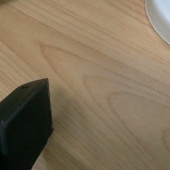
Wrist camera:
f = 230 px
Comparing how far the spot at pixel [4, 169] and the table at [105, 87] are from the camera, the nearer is the spot at pixel [4, 169].
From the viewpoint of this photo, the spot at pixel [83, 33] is 127 mm away.
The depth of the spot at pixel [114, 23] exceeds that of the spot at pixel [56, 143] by 27 mm.
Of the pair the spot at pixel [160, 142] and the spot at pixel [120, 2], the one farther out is the spot at pixel [120, 2].
